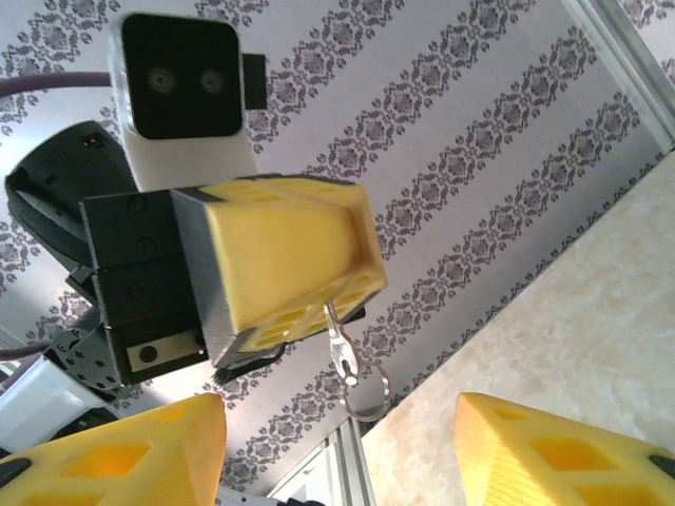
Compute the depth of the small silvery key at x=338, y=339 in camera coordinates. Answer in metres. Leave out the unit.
0.111
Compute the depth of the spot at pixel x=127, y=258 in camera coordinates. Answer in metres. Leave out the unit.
0.139
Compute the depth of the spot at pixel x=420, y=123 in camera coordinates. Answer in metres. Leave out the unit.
0.655
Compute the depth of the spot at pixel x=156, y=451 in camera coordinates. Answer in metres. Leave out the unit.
0.066
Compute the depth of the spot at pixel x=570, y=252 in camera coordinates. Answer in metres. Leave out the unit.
0.637
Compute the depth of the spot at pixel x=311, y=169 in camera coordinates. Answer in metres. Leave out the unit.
0.655
